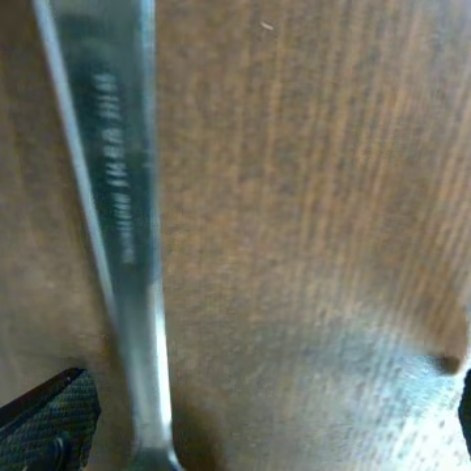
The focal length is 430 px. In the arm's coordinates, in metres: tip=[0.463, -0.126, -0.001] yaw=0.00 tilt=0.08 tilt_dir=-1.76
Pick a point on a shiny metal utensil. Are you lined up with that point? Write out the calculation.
Shiny metal utensil: at (98, 33)
Spot straight below the gripper: (273, 371)
Error right in the image: about -0.027 m
Error up in the image: about 0.071 m
Image right, in the arm's axes = (cos(yaw), sin(yaw)) = (cos(0.00), sin(0.00)) = (1.000, 0.000)
Image up, in the arm's axes = (-sin(yaw), cos(yaw)) = (0.000, 1.000)
Move = error right * image right + error up * image up = -0.027 * (1.000, 0.000) + 0.071 * (0.000, 1.000) = (-0.027, 0.071) m
Goal = tip + move = (0.463, -0.126) + (-0.027, 0.071) = (0.436, -0.055) m
Distance to move = sqrt((-0.027)^2 + 0.071^2) = 0.076 m
Lined up (within 0.02 m)? 0.076 >= 0.02, so no
